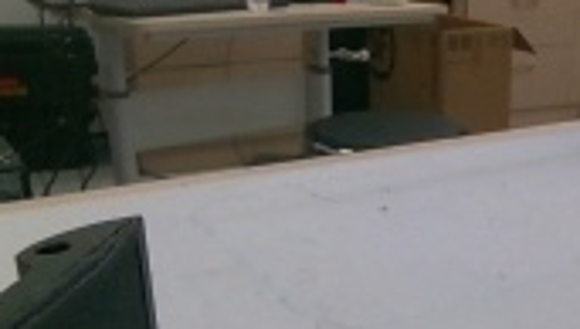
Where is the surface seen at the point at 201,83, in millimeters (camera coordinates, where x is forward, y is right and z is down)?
(2033, -219, -211)

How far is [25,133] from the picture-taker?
2707 mm

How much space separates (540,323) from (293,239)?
5.40 inches

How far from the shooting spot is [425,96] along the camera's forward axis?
96.66 inches

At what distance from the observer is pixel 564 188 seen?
423 millimetres

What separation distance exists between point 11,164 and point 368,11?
83.0 centimetres

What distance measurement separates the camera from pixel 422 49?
2.42 metres

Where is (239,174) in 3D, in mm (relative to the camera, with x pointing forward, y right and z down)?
(473, -29, 7)

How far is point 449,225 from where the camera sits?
0.38 metres

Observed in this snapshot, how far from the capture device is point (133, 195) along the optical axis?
17.52 inches

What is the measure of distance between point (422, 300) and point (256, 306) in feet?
0.22

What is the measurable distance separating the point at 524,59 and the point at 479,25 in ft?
2.18

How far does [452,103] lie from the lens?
2.37m

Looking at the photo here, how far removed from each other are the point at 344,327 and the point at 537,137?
0.32 meters

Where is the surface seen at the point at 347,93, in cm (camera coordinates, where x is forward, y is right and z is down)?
(279.9, 22.5, -26.6)

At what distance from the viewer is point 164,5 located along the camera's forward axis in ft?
5.21

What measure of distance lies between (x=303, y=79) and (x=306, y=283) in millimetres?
1906

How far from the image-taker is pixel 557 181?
0.44 metres
